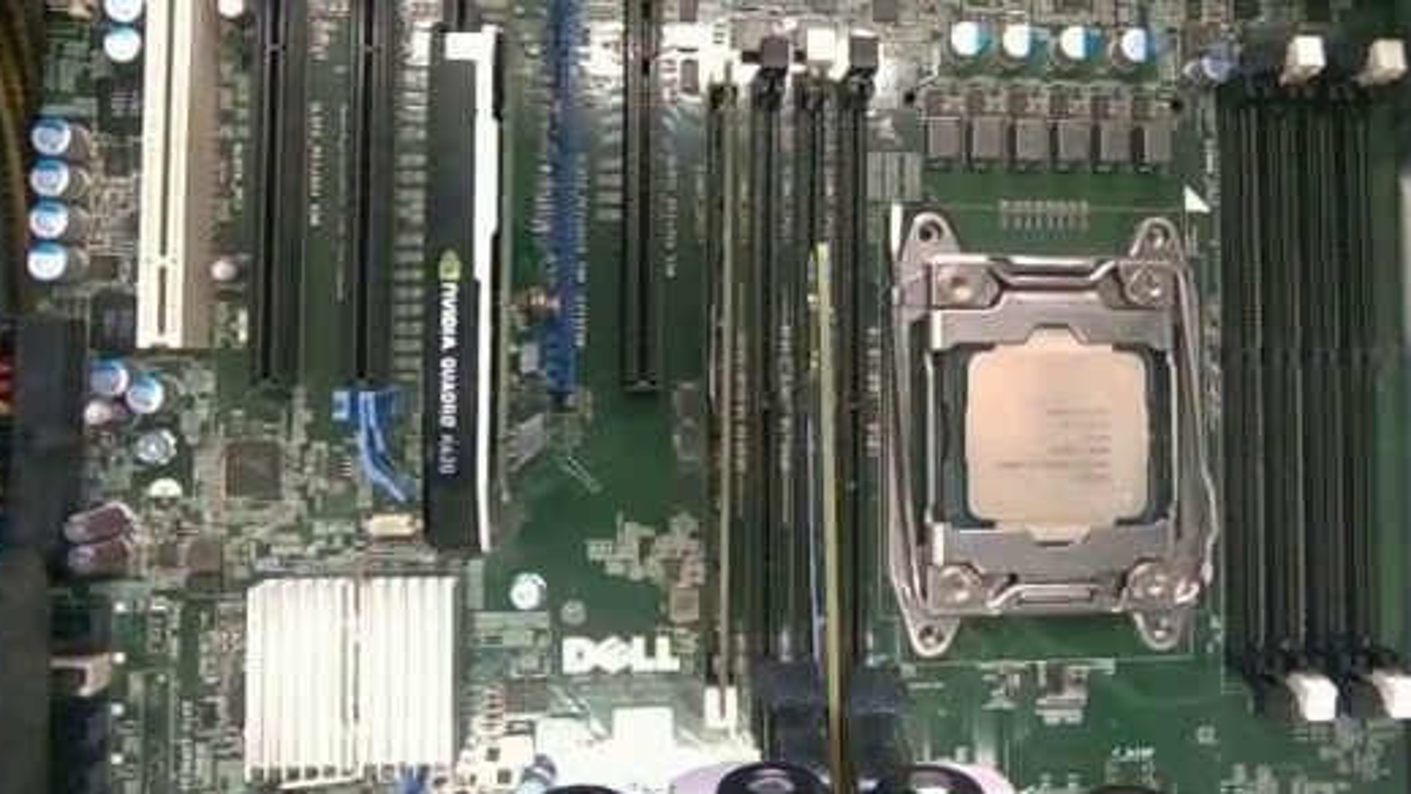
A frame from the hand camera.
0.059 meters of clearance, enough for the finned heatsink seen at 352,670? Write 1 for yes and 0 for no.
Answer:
1
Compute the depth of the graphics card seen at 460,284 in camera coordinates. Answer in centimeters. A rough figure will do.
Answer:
Roughly 18 centimeters
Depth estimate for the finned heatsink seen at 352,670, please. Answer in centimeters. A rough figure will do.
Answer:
Roughly 23 centimeters
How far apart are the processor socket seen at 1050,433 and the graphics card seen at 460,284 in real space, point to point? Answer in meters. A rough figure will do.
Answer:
Roughly 0.14 meters
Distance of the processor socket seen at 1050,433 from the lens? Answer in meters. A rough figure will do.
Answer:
Roughly 0.25 meters
